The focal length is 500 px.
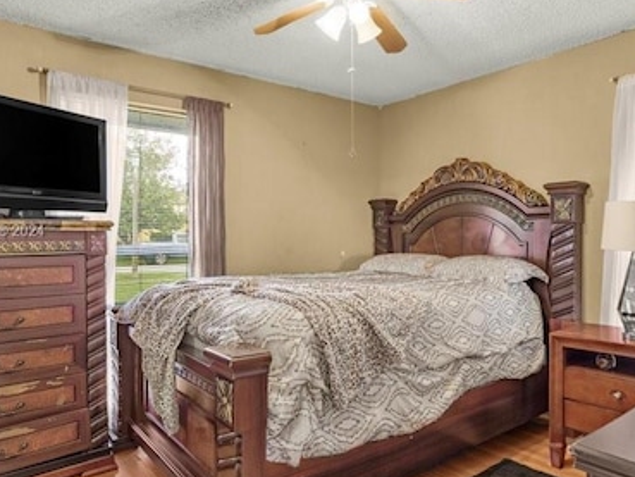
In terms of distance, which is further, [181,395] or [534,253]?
[534,253]

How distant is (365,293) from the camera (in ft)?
8.35

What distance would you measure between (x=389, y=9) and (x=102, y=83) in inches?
77.3

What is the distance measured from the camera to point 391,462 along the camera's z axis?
2.42 meters

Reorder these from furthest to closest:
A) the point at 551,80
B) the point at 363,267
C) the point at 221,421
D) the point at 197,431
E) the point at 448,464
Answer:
the point at 363,267 > the point at 551,80 > the point at 448,464 > the point at 197,431 > the point at 221,421

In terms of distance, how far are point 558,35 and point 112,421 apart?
12.4 ft

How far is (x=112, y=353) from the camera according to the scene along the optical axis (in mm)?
3463

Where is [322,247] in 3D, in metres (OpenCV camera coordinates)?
(0.07, 0.07, 4.63)

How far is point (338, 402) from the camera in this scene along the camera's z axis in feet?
6.78

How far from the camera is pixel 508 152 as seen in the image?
3.69 meters

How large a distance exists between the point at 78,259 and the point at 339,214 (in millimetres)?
2399

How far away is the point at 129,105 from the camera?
372 cm

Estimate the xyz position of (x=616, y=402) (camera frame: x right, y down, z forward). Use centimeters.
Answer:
(150, 82, 238)

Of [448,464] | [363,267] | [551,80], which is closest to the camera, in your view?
[448,464]

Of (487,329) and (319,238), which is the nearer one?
(487,329)

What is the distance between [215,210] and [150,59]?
1164 millimetres

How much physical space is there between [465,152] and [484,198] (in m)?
0.48

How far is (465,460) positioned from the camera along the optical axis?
2774 millimetres

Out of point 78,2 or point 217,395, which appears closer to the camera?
point 217,395

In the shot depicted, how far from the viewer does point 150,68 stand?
376cm

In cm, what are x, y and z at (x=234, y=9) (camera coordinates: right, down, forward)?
(-46, -132, 296)

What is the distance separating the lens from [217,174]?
3955 millimetres

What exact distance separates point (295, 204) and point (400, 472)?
2.54 meters
